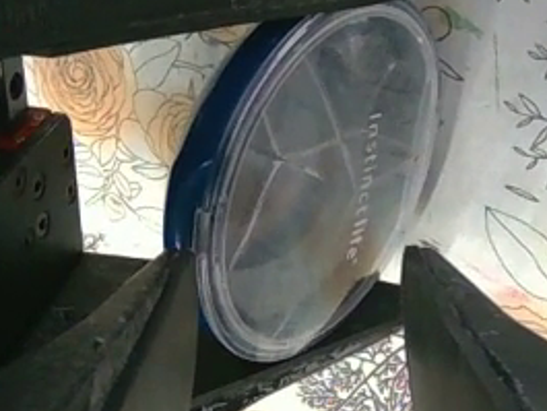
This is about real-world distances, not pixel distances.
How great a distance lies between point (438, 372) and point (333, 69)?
69 mm

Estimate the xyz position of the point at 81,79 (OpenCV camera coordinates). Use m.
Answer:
(-0.056, -0.037, 0.261)

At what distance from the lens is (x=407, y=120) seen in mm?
191

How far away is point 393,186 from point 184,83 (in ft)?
0.243

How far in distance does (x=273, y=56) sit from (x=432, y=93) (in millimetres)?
61

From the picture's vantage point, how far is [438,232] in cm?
21.4

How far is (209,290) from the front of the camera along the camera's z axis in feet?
0.500

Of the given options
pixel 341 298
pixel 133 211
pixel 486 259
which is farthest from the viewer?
pixel 133 211

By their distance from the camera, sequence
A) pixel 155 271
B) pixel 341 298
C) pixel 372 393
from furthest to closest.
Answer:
pixel 372 393, pixel 341 298, pixel 155 271

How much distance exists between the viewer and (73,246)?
21.2cm

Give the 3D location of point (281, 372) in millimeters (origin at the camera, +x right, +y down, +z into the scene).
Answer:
(2, 34, 186)

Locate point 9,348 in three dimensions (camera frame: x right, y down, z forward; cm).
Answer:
(-5.4, 2.9, 18.6)

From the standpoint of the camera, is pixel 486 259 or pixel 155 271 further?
pixel 486 259

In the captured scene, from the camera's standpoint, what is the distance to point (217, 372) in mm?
179

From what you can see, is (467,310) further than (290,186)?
No

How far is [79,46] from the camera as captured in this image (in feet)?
0.419

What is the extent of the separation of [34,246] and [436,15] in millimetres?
100

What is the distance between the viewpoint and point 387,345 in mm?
236

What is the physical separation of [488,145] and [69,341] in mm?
122

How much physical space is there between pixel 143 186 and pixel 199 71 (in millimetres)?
45

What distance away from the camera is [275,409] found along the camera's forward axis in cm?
27.0

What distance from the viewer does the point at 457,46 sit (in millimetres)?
193

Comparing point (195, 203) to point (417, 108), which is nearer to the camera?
point (195, 203)
